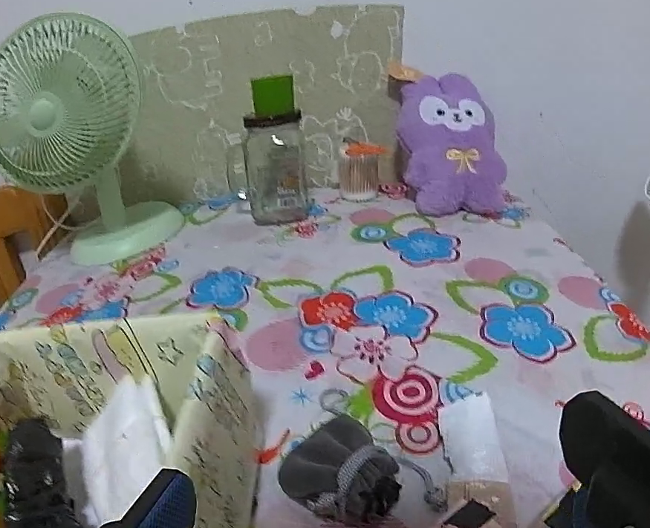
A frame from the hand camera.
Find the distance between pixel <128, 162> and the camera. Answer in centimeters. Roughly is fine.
Its depth is about 68 centimeters.
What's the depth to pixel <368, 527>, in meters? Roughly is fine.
Pixel <368, 527> sits about 0.21 meters away.
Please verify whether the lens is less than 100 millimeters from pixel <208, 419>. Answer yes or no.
No.
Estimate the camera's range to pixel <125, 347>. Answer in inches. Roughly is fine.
About 9 inches from the camera.
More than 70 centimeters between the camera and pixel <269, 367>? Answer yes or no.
No.
